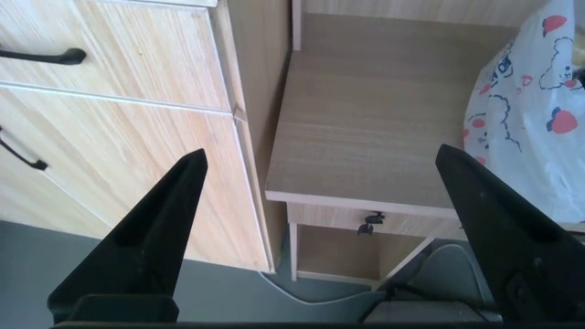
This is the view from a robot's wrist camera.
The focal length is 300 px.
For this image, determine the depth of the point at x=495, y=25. It's 686 millimeters away.
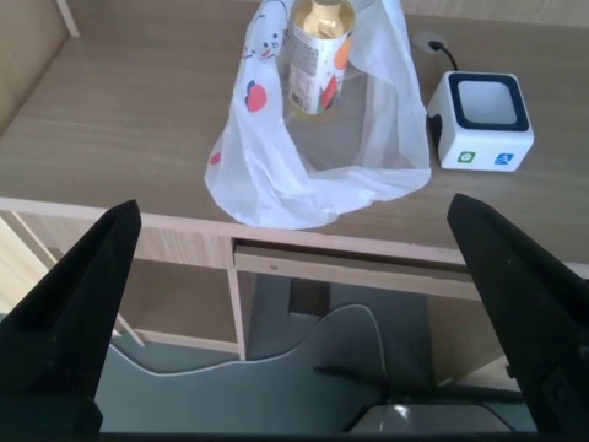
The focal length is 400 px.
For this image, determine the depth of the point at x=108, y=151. It's 512 millimeters away.
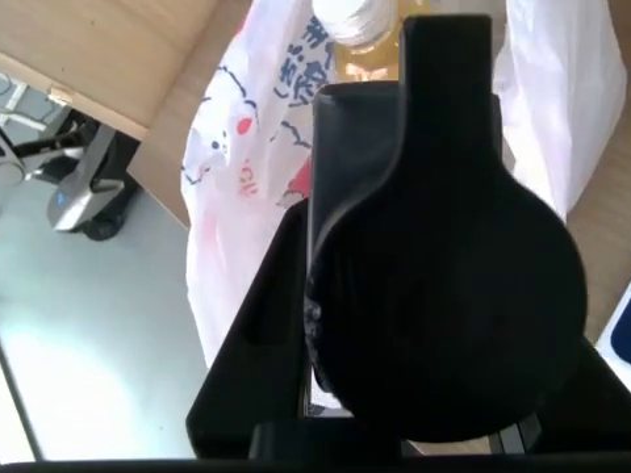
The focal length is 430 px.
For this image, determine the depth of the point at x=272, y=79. It's 255 millimeters away.
